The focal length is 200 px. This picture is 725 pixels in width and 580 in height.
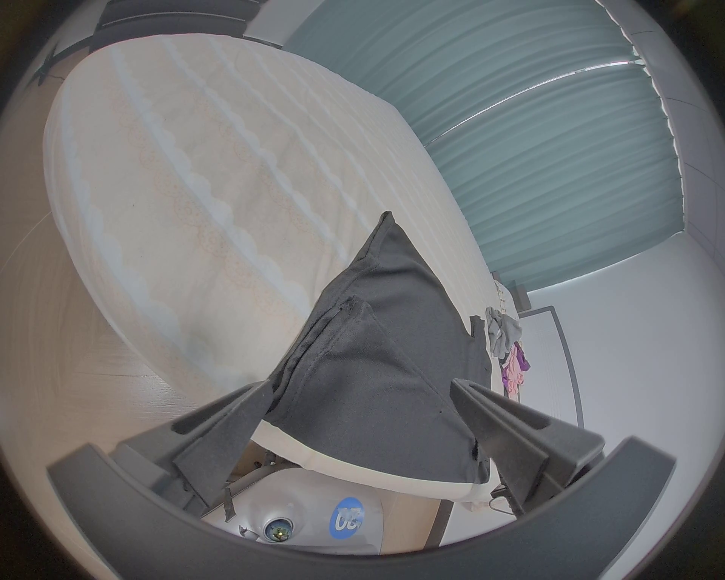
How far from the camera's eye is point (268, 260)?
5.68 inches

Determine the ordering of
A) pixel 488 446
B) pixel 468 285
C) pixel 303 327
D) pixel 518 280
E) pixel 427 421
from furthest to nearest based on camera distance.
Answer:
pixel 518 280 > pixel 468 285 > pixel 427 421 > pixel 303 327 > pixel 488 446

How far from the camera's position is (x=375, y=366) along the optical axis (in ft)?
0.600

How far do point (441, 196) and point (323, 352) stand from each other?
33.22 inches

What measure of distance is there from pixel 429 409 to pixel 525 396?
4.795ft

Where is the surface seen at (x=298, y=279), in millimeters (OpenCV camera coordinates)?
(-53, -9, 161)

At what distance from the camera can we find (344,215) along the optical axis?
23.1 cm

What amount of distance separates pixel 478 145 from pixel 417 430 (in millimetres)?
1766

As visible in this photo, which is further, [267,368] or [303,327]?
[303,327]

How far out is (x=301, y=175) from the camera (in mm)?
193

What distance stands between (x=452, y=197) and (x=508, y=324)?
851 mm

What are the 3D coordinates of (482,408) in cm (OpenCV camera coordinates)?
(4.8, 4.6, 6.3)

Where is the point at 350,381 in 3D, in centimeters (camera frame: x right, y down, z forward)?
(-0.9, 7.7, 15.7)

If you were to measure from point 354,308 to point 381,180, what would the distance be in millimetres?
278

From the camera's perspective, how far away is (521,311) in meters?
1.528

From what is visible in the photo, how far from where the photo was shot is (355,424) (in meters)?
0.148

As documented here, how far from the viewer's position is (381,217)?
29.3 centimetres

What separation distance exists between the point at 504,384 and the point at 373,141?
3.579 feet

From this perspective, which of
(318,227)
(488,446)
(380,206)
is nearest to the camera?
(488,446)

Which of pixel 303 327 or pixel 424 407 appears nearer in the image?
pixel 303 327

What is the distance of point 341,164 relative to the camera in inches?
10.18

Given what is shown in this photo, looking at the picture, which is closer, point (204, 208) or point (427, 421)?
point (204, 208)

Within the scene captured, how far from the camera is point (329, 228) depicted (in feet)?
0.669
